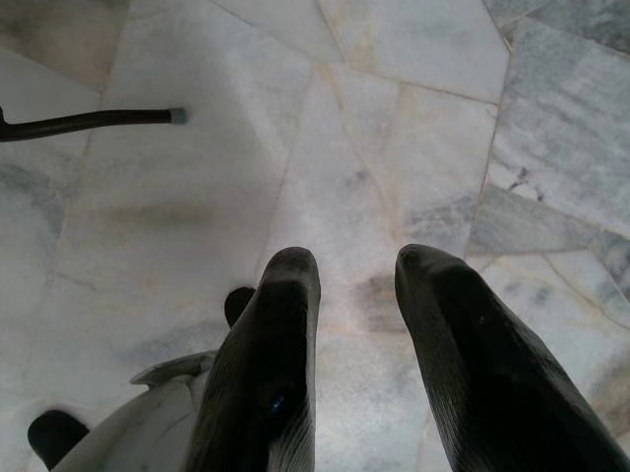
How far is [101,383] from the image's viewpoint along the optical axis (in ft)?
2.082

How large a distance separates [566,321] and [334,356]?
0.399 meters

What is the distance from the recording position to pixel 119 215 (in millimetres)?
655

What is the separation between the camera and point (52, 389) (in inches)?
24.93

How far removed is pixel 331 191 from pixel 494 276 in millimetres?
312

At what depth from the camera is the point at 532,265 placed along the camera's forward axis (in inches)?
26.41

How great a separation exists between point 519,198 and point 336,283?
35.0 centimetres

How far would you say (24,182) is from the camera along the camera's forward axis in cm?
65.8

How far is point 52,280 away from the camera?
2.119 feet

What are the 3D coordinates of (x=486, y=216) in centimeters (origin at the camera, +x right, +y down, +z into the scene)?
(29.4, -2.6, 67.6)

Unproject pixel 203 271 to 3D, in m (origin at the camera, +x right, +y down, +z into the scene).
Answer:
(-0.183, 0.066, 0.651)

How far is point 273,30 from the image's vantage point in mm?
689

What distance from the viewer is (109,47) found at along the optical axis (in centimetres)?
68.0

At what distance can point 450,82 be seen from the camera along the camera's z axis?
690mm

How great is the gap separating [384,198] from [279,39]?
332mm

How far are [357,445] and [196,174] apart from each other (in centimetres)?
51.8

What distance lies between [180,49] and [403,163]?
43.2 centimetres

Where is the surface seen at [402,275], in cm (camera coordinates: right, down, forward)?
(2.2, 1.1, 9.9)
